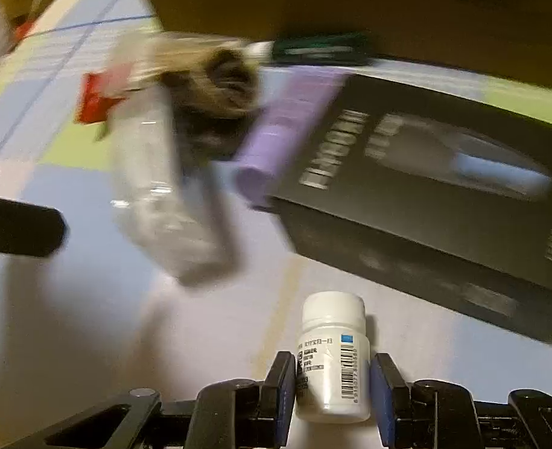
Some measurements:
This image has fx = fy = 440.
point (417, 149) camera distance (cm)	17.1
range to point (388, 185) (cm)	16.6
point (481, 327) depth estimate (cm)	17.0
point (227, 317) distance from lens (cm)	20.2
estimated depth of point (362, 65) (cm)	27.0
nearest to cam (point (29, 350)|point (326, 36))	point (29, 350)
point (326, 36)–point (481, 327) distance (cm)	19.9
